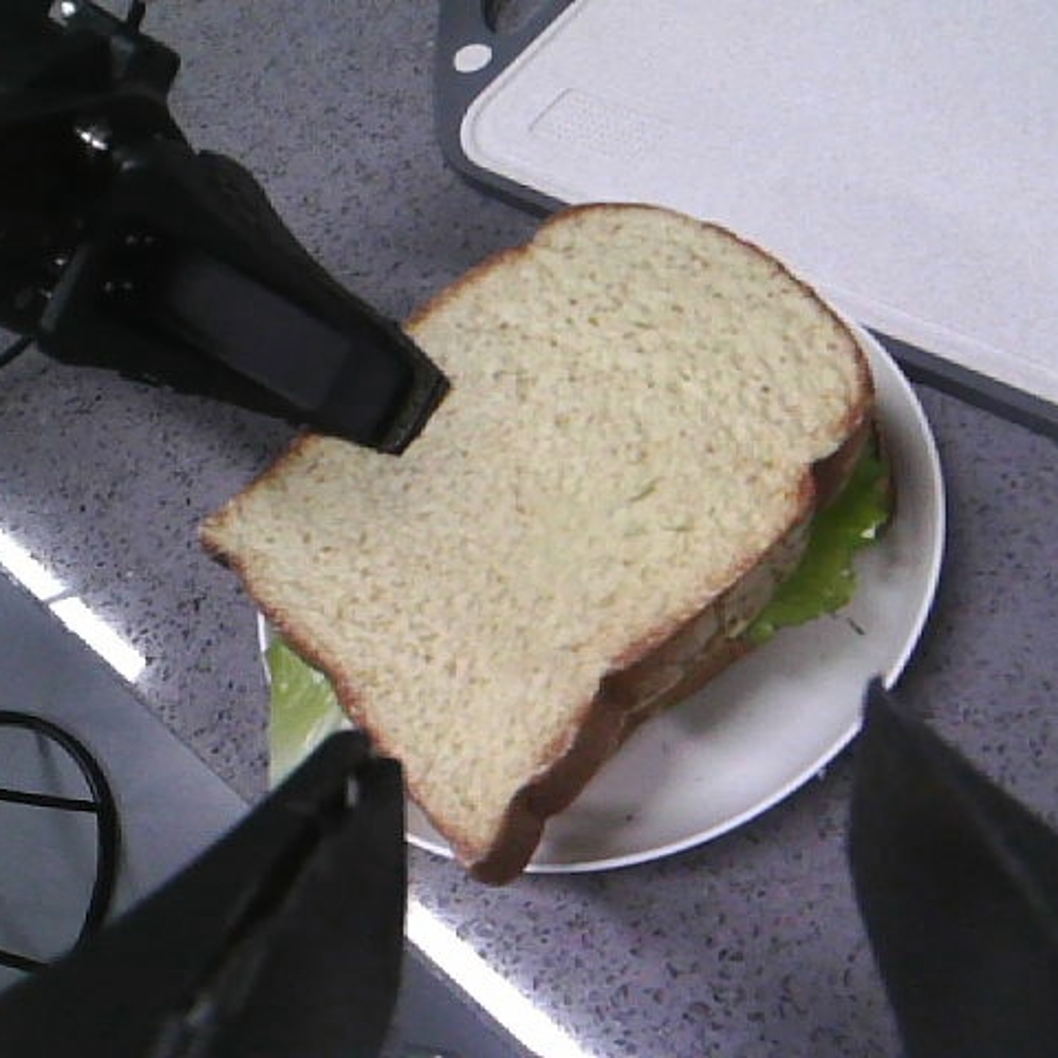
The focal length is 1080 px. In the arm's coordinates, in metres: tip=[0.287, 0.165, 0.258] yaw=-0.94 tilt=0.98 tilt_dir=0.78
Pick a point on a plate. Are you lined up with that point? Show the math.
Plate: at (702, 770)
Where the gripper would land if lowered vertically: (779, 1029)
Gap right in the picture ≈ -0.011 m
Gap up in the picture ≈ 0.055 m
Picture right, in the arm's axes = (cos(yaw), sin(yaw)) = (cos(-0.94), sin(-0.94)) = (0.590, -0.808)
Picture up, in the arm's axes = (-sin(yaw), cos(yaw)) = (0.808, 0.590)
Move = gap right × picture right + gap up × picture up = -0.011 × (0.590, -0.808) + 0.055 × (0.808, 0.590) = (0.038, 0.041) m
Goal = tip + move = (0.287, 0.165) + (0.038, 0.041) = (0.325, 0.206) m
Length of the move = √(0.038² + 0.041²) = 0.056 m
Lined up (within 0.02 m)? 0.056 ≥ 0.02, so no
